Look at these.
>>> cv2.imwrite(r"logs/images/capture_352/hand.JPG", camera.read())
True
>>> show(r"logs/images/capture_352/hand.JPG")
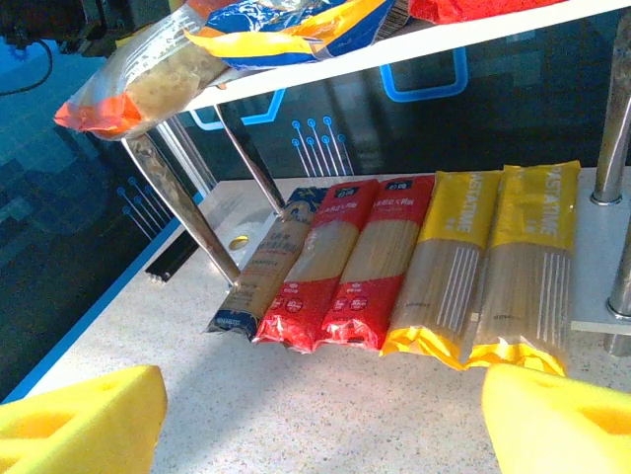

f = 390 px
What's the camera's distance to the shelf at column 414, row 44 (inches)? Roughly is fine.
Around 9 inches.
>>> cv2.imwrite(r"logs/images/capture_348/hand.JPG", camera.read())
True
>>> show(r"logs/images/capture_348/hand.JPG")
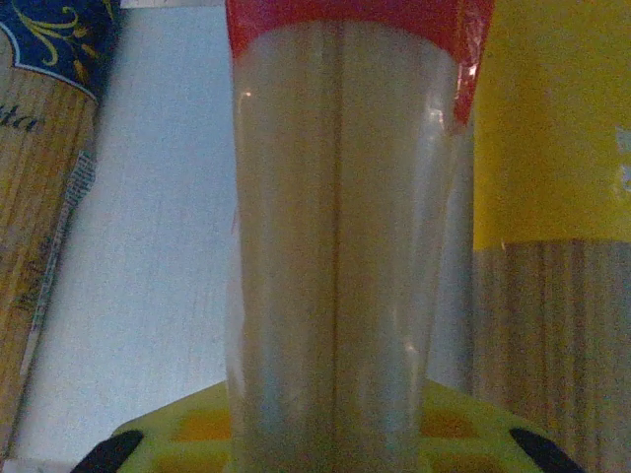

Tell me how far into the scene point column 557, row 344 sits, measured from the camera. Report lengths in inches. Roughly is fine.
Around 4 inches.
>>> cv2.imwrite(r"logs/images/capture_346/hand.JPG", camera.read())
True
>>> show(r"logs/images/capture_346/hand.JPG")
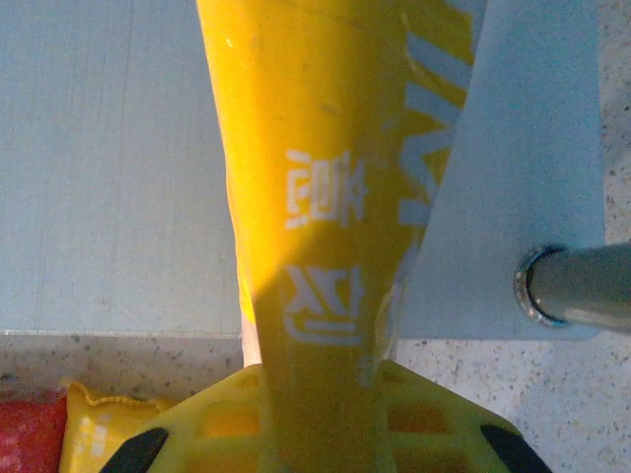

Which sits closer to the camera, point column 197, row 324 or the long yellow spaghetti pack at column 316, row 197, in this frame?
The long yellow spaghetti pack at column 316, row 197.
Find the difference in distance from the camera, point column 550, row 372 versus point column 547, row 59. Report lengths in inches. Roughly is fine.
Around 2 inches.
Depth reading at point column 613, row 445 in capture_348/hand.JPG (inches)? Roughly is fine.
Around 4 inches.
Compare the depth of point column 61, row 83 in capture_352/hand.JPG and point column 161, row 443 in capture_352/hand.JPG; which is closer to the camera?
Point column 161, row 443 in capture_352/hand.JPG.
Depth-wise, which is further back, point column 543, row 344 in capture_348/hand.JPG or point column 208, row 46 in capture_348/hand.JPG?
Point column 208, row 46 in capture_348/hand.JPG.
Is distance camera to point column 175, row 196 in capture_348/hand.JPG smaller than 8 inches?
Yes.
